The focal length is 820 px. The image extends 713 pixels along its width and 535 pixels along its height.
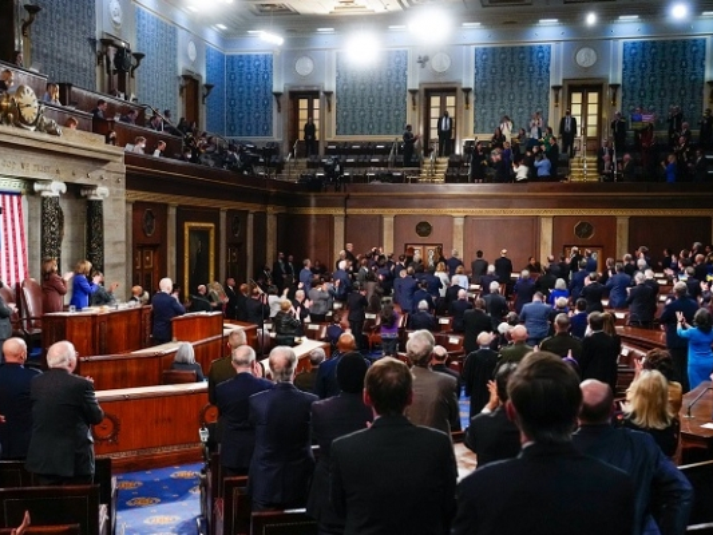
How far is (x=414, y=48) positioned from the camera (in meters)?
27.8

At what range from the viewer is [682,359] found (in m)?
10.5

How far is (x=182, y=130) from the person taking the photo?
22.6m

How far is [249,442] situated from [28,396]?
1.63 metres

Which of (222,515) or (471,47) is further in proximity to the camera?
(471,47)

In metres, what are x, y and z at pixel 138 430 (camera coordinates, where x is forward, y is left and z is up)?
(8.66, 2.29, -1.71)

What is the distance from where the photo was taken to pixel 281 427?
15.9 ft

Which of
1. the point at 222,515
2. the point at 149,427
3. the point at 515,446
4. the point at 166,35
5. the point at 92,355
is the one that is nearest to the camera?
the point at 515,446

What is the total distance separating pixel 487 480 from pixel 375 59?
88.4ft

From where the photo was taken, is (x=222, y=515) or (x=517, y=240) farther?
(x=517, y=240)

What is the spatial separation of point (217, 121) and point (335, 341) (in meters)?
17.3

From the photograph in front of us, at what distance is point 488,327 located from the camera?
1188 cm

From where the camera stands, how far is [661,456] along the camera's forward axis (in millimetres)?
3441

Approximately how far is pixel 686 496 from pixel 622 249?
18.4 m

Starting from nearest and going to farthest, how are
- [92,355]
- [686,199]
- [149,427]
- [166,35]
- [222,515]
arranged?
[222,515] < [149,427] < [92,355] < [686,199] < [166,35]

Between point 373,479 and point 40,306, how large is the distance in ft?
35.0

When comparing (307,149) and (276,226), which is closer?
(276,226)

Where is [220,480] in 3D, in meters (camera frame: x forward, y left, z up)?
(6.16, 1.02, -1.60)

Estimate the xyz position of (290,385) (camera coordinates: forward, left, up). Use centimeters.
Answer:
(495, 39, -71)

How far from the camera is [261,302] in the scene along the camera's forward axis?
14.3 metres

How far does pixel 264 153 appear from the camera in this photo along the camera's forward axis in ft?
87.7

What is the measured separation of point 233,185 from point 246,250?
2.14 meters

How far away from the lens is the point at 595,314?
8439 millimetres
